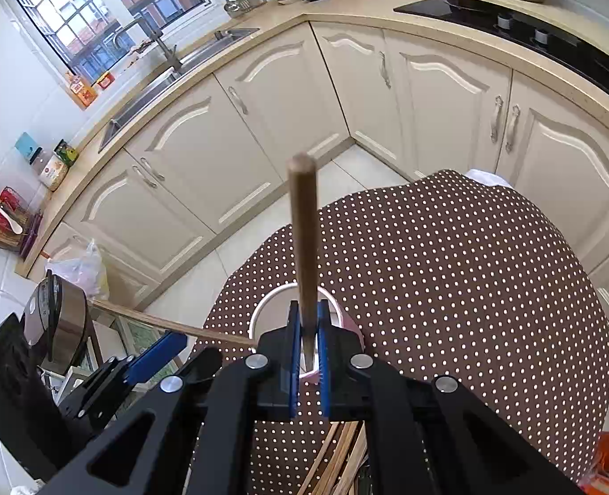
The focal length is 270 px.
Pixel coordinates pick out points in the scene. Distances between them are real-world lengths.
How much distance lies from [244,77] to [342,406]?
1082 mm

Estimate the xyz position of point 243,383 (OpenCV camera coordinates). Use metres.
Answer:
(-0.017, 0.039, 0.070)

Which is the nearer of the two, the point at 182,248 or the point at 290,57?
the point at 290,57

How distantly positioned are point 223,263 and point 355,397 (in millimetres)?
1342

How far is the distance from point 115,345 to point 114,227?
501 mm

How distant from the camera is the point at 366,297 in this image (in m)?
0.32

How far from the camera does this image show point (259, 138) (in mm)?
1107

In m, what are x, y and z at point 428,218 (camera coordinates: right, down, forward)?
(0.168, -0.039, 0.344)

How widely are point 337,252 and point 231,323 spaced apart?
0.593 ft

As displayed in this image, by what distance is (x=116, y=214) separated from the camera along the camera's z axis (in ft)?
3.12

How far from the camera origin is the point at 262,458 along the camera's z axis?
263 mm

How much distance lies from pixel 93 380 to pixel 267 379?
0.18 m

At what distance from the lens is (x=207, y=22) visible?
40.02 inches

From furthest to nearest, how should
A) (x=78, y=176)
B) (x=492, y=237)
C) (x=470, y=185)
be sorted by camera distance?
(x=78, y=176) → (x=470, y=185) → (x=492, y=237)

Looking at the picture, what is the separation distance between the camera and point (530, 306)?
0.24 m

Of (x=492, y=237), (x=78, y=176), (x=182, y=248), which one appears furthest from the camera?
(x=182, y=248)

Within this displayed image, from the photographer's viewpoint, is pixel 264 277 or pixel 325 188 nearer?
pixel 264 277

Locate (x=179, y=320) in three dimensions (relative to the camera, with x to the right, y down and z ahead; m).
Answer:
(-0.643, 0.379, 1.277)

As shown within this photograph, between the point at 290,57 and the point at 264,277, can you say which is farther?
the point at 290,57

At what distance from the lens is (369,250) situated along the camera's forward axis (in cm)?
35.3

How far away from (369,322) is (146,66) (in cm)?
154.2

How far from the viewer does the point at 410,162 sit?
1.03 meters

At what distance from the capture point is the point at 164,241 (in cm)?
119.4
